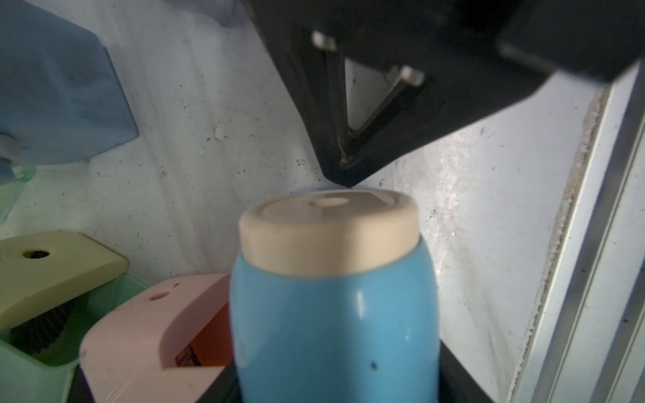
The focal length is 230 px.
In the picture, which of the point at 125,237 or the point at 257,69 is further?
the point at 125,237

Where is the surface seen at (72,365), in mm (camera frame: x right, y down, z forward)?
(-108, 63, 94)

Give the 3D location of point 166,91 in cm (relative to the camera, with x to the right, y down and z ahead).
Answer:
(-8.7, -5.4, 11.8)

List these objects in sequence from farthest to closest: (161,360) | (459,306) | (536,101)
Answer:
(459,306)
(536,101)
(161,360)

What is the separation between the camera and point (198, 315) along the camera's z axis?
101mm

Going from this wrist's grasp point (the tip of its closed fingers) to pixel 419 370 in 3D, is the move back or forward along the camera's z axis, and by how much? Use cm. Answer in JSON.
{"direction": "back", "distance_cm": 4.1}

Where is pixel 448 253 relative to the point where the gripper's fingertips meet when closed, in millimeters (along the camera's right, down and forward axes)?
(61, -25, 26)

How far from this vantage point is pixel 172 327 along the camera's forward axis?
0.09 metres

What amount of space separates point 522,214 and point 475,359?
8.2cm

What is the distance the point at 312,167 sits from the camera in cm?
11.9

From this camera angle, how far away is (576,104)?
0.10 meters

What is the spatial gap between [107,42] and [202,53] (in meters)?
0.05

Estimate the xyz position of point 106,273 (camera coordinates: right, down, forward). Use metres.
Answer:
(-0.132, 0.038, 0.131)

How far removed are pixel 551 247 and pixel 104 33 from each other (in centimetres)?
25.0

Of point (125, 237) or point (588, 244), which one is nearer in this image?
point (588, 244)

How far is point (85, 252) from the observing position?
0.417 ft

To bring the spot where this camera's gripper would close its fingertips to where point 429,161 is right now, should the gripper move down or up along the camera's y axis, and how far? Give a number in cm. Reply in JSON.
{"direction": "up", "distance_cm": 6.9}

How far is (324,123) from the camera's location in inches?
3.17

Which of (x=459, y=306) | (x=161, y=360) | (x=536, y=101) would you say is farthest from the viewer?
(x=459, y=306)

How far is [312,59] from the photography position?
6.4 cm

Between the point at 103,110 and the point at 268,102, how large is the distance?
0.07m

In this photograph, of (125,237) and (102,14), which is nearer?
(102,14)

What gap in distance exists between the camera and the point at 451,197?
0.12m

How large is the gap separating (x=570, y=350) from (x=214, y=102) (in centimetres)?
23.0

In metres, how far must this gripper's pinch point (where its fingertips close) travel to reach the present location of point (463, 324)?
0.08

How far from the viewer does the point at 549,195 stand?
0.366 feet
